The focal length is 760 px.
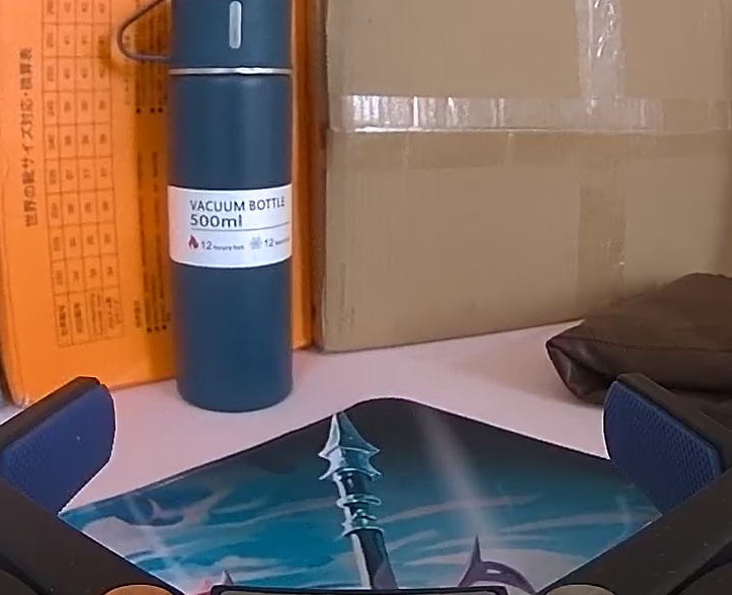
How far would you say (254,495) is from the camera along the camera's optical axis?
312mm

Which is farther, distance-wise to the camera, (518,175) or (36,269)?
(518,175)

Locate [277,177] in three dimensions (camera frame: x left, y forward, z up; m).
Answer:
(0.045, 0.383, 0.061)

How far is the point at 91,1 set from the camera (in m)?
0.365

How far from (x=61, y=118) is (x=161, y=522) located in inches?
8.52

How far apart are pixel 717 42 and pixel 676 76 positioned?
0.059 m

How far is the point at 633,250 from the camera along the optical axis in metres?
0.557

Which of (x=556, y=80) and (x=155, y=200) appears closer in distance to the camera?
(x=155, y=200)

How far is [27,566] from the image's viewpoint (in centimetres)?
7.1

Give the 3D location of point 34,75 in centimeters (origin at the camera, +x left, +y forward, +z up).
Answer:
(17.3, 35.5, 11.1)

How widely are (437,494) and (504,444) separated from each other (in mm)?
56

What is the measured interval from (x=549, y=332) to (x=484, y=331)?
48mm

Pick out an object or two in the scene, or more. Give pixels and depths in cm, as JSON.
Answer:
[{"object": "orange box", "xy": [95, 129], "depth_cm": 38.4}, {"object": "blue vacuum bottle", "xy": [233, 198], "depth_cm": 37.1}, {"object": "large taped cardboard box", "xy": [543, 118], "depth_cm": 49.6}, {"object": "blue printed mat", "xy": [359, 505], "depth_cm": 30.6}]

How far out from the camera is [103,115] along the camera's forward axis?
0.385 m

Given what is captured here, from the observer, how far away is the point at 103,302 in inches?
15.99

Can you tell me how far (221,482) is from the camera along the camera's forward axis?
0.321m

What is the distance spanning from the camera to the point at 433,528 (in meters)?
0.288
